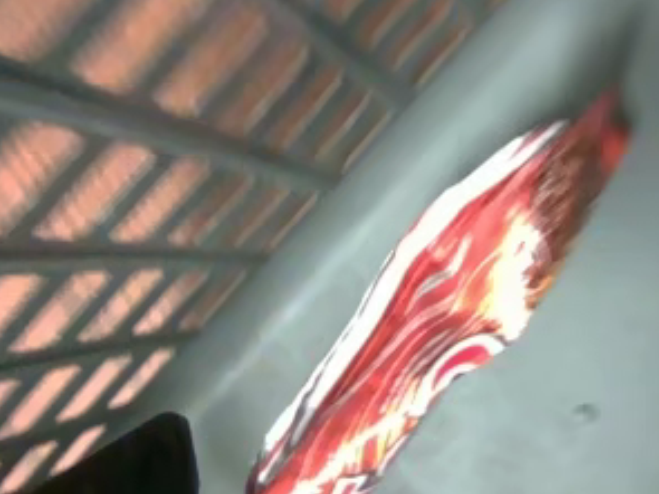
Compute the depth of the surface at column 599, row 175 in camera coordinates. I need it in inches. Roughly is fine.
9
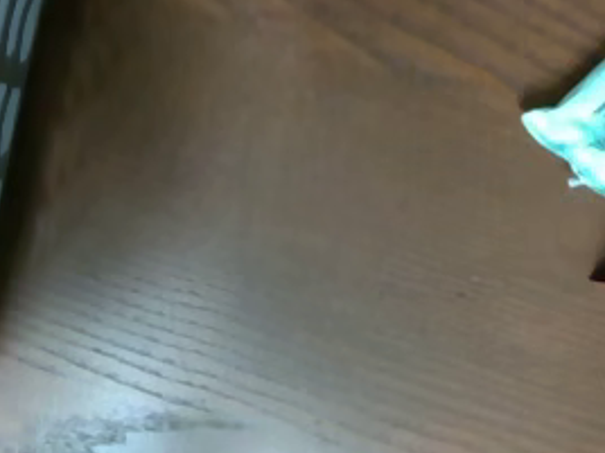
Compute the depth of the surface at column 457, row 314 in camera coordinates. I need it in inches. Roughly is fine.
14
